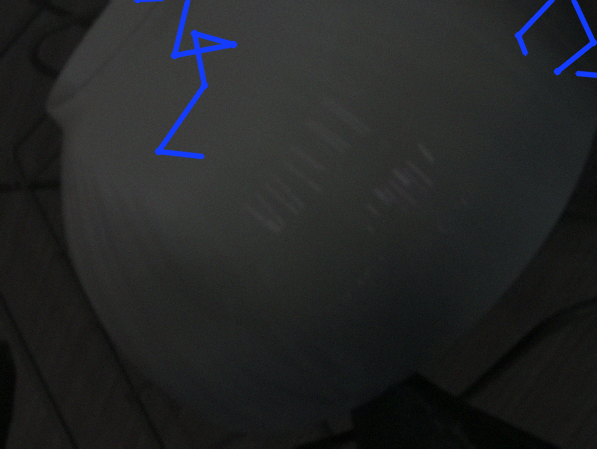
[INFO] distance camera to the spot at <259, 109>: 112 millimeters
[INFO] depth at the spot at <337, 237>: 109 millimeters
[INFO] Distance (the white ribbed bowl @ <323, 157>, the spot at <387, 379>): 38 millimeters
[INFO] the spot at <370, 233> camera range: 109 millimeters
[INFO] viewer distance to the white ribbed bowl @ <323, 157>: 109 millimeters
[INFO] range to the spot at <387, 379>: 119 millimeters
